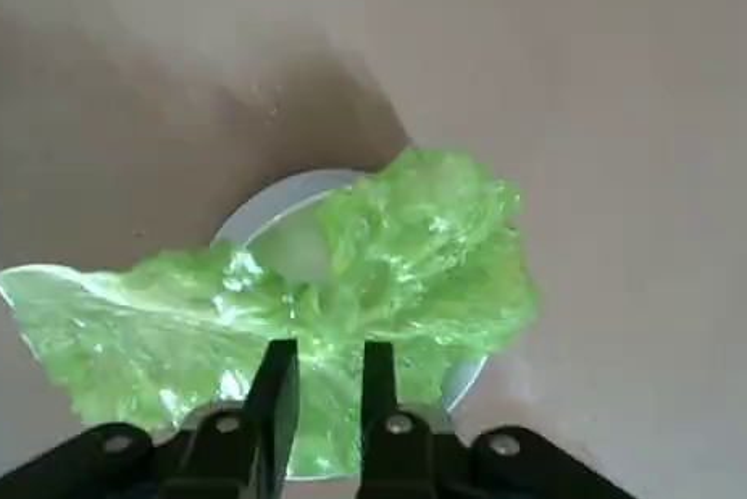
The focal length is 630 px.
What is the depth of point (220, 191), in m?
0.22
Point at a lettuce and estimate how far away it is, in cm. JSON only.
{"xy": [333, 291], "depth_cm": 16.6}
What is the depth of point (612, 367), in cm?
34.9
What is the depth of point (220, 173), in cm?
22.2
